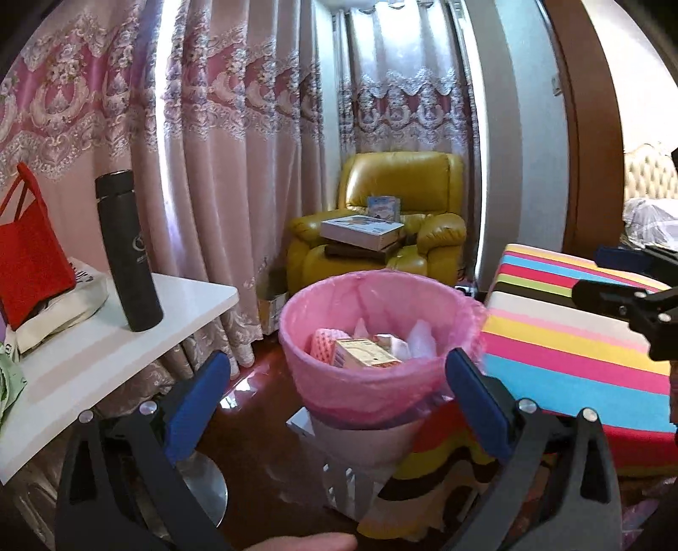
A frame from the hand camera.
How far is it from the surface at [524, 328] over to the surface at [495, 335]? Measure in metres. 0.055
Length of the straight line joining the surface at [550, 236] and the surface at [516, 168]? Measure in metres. 0.664
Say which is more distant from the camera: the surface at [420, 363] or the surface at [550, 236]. surface at [550, 236]
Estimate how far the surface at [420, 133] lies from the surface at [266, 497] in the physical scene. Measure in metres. 2.242
